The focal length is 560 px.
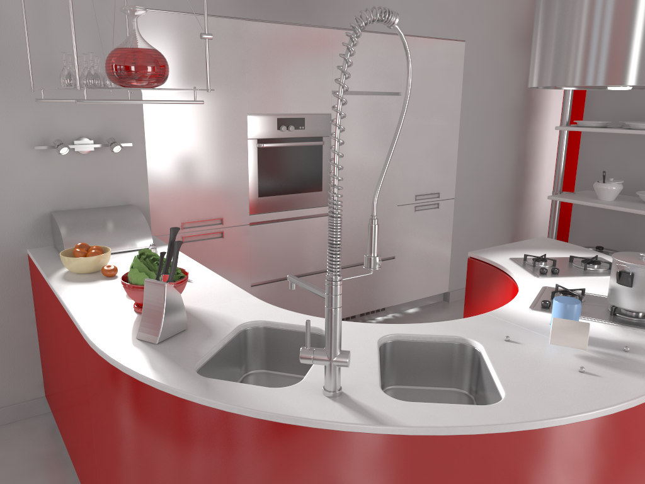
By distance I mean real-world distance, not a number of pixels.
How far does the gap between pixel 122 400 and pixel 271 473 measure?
1.67 feet

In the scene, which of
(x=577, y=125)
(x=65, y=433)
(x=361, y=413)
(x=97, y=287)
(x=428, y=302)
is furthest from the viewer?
(x=428, y=302)

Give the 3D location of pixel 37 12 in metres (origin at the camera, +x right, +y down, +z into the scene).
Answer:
(-1.30, -1.04, 2.54)

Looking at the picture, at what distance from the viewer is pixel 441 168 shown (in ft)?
13.9

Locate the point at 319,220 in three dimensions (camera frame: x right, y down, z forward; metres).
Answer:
(-0.02, -0.14, 3.68)

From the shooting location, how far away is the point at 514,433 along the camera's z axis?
1289 mm

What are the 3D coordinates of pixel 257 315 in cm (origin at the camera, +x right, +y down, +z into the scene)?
(-22, 25, 191)

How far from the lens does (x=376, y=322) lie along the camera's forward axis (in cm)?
416

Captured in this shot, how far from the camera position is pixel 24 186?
266 centimetres

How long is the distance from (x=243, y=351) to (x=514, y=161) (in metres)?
3.58

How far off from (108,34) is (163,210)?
3.03ft

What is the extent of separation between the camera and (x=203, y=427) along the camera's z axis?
140 cm

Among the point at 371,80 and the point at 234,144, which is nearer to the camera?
the point at 234,144

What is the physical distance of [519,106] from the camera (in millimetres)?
4601

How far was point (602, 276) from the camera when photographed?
2.37m

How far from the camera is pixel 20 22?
8.24ft

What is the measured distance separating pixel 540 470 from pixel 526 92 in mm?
3917

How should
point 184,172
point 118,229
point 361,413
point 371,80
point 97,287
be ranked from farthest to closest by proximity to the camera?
point 371,80 → point 184,172 → point 118,229 → point 97,287 → point 361,413

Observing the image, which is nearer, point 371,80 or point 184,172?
point 184,172

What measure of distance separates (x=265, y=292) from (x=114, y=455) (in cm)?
191

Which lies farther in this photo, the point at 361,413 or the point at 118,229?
the point at 118,229

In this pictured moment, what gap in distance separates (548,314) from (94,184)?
2207mm

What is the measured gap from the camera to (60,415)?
2.49 metres
